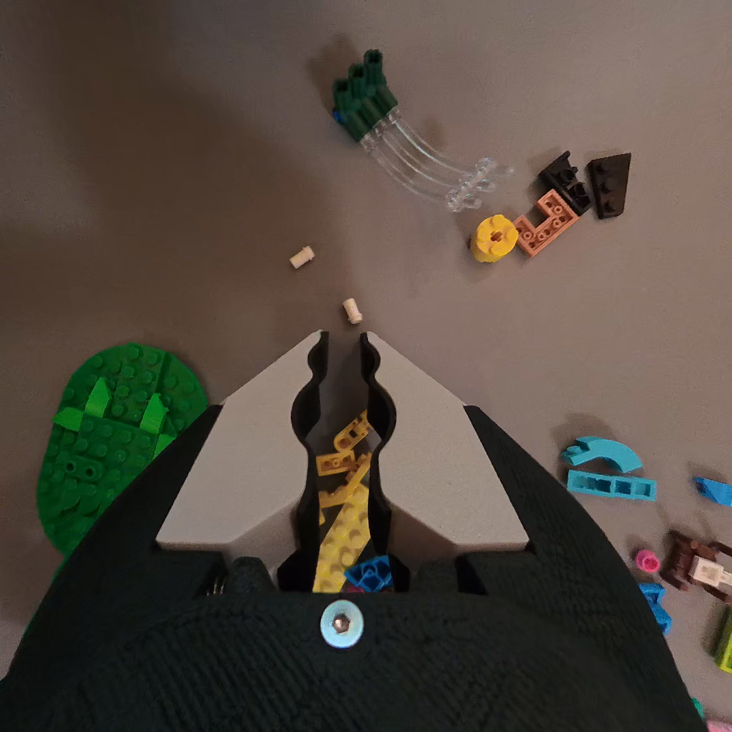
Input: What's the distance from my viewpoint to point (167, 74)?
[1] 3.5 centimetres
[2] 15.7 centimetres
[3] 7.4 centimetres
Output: 2
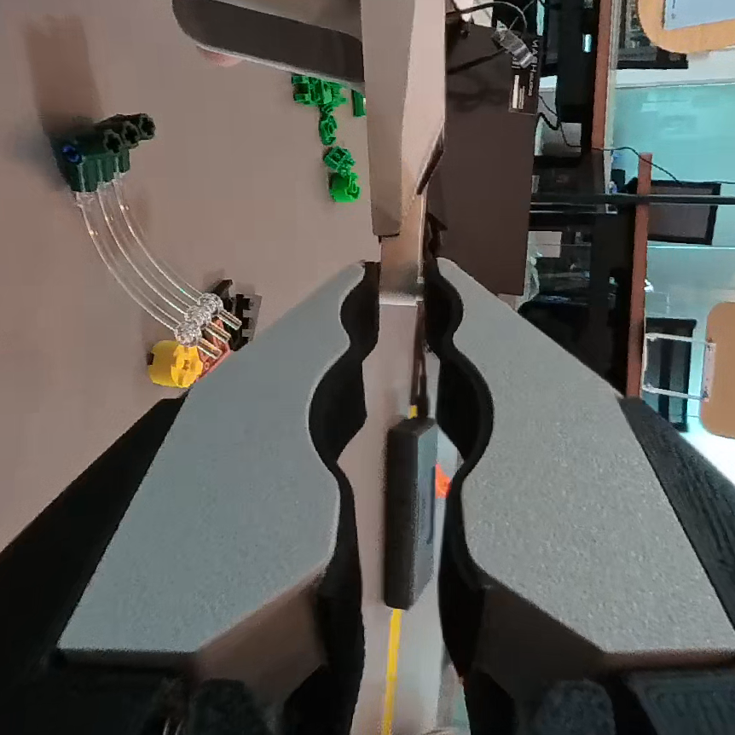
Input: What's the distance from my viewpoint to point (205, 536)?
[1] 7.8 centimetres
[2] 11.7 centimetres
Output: 1
